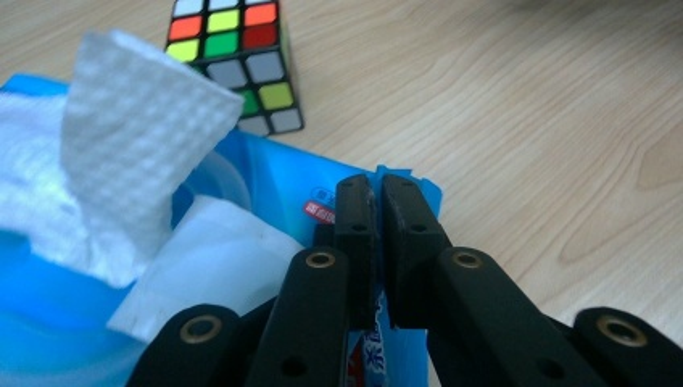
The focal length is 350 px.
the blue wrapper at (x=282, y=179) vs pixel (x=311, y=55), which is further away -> pixel (x=311, y=55)
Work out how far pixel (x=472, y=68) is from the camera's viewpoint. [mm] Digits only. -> 218
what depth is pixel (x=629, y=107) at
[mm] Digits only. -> 192
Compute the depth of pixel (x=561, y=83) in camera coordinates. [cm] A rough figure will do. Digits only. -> 21
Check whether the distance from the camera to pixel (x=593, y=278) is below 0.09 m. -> No
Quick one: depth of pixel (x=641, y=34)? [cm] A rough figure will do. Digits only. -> 22
